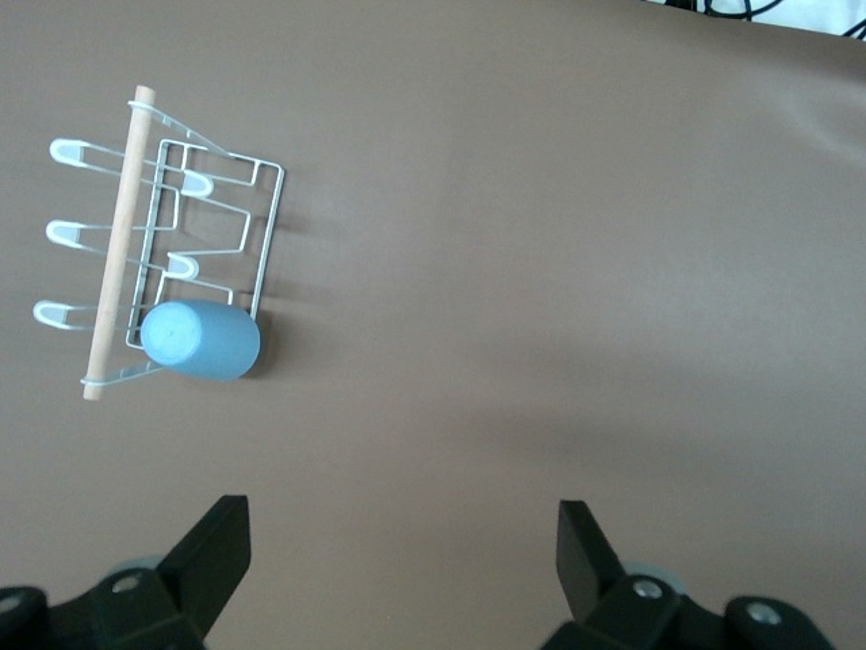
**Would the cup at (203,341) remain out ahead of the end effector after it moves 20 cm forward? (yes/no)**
yes

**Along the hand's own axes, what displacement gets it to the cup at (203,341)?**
18.5 cm left, 2.9 cm up, 27.5 cm forward

